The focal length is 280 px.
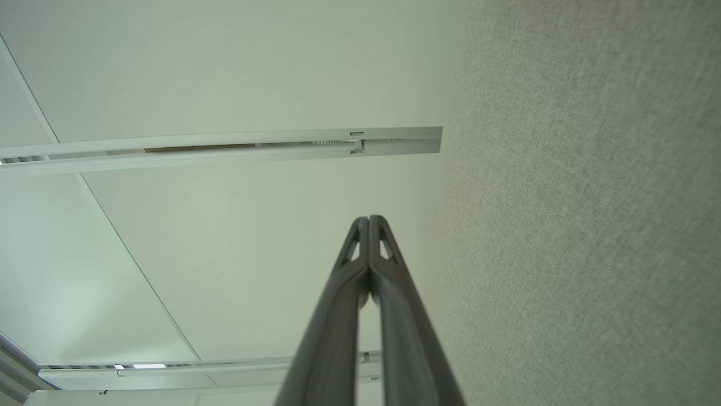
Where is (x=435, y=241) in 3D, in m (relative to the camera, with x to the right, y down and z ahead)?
(0.116, 0.062, 0.425)

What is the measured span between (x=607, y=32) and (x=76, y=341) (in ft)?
6.014

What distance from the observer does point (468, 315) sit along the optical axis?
30.4cm

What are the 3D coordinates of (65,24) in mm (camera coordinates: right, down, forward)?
(-631, -379, 554)

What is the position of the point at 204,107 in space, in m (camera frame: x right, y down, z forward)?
(-0.371, -0.224, 0.663)

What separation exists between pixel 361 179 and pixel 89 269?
99.1 cm

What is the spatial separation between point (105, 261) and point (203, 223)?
0.403 metres

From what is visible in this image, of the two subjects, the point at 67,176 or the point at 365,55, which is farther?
the point at 67,176

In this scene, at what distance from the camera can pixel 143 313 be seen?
3.462ft

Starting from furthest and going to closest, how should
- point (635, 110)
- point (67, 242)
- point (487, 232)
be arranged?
1. point (67, 242)
2. point (487, 232)
3. point (635, 110)

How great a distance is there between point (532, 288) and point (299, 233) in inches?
29.81

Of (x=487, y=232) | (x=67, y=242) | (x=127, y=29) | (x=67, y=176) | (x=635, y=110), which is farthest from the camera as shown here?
(x=67, y=242)

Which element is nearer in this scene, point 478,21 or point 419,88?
point 478,21

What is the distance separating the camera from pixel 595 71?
14.1 centimetres

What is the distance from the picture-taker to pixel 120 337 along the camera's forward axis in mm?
1133

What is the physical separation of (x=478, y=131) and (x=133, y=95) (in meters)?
0.768

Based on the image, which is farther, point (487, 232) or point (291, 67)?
point (291, 67)

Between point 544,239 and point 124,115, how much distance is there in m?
0.877

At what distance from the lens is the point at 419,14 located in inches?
22.82

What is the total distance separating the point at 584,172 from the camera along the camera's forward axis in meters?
0.151

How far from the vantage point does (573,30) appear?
0.153m

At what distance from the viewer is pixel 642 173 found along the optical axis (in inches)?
4.76

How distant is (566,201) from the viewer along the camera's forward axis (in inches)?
6.45
